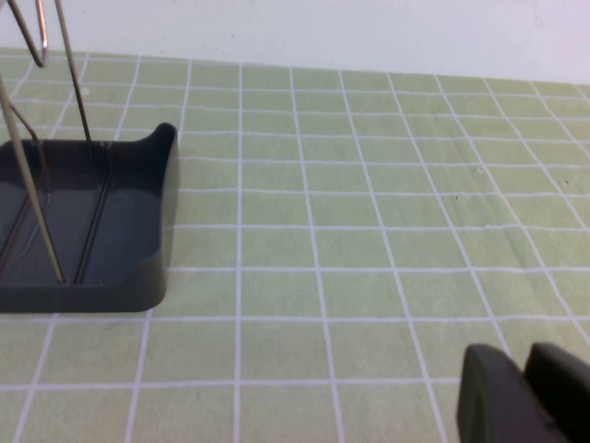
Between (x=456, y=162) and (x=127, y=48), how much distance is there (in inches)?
12.96

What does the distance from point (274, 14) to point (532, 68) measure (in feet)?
0.899

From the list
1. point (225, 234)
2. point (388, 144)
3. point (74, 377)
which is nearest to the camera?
point (74, 377)

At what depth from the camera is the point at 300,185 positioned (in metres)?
0.433

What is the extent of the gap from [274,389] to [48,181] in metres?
0.223

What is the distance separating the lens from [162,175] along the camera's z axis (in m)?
0.407

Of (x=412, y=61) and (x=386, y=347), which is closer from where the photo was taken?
(x=386, y=347)

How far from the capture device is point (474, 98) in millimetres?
573

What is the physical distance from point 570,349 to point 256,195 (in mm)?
230

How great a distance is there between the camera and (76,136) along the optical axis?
444mm

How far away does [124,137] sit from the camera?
451 mm

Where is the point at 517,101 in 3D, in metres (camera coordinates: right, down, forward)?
(0.230, -0.136, 0.578)

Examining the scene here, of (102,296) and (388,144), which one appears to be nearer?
(102,296)

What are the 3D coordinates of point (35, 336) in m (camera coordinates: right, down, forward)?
(-0.139, 0.055, 0.304)

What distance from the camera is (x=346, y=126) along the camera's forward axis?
50.4 cm

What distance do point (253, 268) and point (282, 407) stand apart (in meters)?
0.101

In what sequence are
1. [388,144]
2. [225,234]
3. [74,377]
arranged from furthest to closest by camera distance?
[388,144] → [225,234] → [74,377]

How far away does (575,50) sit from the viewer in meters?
0.570

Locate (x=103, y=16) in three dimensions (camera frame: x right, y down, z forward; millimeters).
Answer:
(-176, -202, 523)

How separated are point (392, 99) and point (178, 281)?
1.026 ft

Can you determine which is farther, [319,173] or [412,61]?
[412,61]

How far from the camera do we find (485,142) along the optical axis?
51.0cm

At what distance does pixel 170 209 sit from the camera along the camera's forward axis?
1.227ft
